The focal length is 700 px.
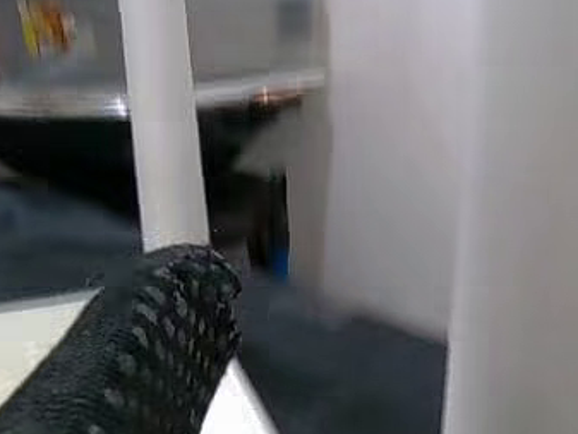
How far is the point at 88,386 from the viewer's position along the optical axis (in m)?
0.065

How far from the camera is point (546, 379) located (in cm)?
6.5

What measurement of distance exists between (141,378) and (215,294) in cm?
2.6

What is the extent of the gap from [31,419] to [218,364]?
36 mm

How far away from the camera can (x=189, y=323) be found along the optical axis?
0.085 metres

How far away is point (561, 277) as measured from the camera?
0.063m

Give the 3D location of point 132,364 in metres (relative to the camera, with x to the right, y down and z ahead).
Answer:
(-0.015, 0.014, 0.070)

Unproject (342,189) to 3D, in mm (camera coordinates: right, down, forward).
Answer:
(70, -36, 914)

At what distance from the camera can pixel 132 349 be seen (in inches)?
2.80

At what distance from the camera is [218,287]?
97 mm

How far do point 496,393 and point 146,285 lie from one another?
4.0cm

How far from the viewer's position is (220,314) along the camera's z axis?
0.097m

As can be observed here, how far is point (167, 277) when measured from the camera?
0.084 m

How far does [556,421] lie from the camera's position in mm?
65

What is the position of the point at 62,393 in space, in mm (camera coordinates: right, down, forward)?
(-20, 16, 64)
